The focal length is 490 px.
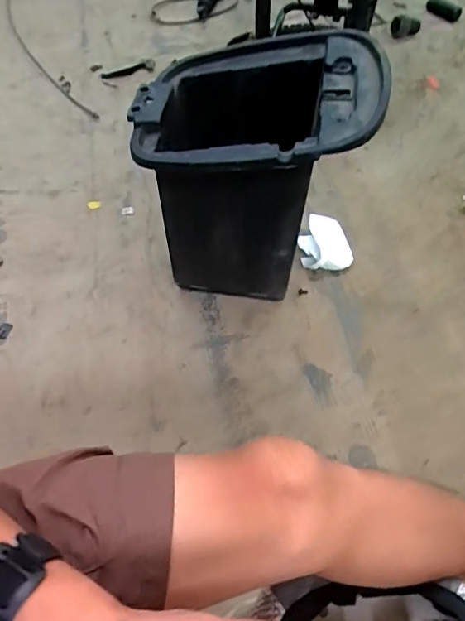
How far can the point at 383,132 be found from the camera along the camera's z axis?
1.081 metres

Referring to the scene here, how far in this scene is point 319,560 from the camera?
1.295 feet

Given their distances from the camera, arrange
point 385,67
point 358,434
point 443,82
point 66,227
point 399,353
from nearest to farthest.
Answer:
point 385,67 → point 358,434 → point 399,353 → point 66,227 → point 443,82

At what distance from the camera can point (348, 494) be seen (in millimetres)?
429

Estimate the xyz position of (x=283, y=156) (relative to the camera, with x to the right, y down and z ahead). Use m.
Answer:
(0.055, -0.166, 0.527)

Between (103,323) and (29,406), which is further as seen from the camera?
(103,323)

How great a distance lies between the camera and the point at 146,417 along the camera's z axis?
72.4 centimetres

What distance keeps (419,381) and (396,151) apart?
21.35 inches

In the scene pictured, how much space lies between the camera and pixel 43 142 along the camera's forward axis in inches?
40.33

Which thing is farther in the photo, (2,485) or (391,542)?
(391,542)

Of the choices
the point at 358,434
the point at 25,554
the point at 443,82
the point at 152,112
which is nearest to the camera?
the point at 25,554

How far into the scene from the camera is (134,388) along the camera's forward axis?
744 millimetres

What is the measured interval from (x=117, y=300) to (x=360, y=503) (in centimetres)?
54.1

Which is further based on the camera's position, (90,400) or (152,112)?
(90,400)

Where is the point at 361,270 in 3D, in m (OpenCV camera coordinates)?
(0.227, -0.071, 0.861)

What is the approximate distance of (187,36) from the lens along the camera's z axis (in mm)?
1310

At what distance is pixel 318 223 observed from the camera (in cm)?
89.6

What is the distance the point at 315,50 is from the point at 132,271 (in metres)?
0.456

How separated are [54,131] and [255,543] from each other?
95.4 cm

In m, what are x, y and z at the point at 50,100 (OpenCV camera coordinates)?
(-0.406, -0.469, 1.092)

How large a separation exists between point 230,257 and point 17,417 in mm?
394

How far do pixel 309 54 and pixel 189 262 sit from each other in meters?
0.332

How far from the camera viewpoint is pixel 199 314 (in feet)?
2.700
